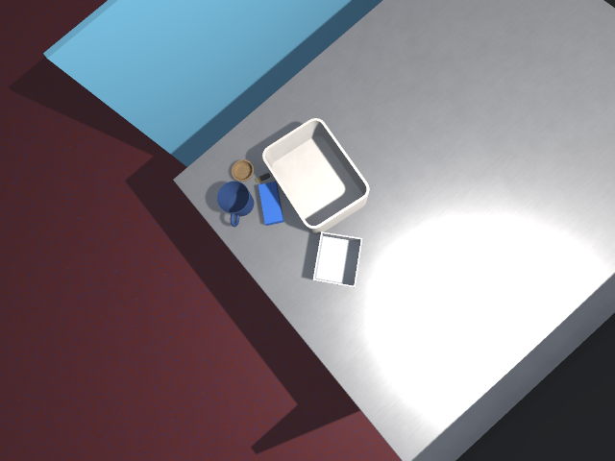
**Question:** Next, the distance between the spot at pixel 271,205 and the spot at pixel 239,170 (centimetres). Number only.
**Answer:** 14.6

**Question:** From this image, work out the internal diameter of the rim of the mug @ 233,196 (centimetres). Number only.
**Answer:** 8.2

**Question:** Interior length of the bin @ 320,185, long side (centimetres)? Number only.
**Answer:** 23.3

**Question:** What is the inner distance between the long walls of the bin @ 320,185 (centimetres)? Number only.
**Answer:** 16.7

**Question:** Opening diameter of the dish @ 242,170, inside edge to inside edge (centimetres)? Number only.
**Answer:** 5.4

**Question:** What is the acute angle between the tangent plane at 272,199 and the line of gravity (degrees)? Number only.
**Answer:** 89

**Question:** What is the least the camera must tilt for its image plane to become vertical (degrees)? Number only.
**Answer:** 78

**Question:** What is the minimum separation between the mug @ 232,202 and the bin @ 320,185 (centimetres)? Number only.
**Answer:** 7.3

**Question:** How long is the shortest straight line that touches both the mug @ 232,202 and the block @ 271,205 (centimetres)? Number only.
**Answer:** 2.1

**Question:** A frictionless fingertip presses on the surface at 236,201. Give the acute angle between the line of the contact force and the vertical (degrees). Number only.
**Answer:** 1

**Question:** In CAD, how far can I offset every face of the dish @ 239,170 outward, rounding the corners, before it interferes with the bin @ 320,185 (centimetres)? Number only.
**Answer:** 4.2

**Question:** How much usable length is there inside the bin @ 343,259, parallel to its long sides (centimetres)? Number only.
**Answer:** 11.4

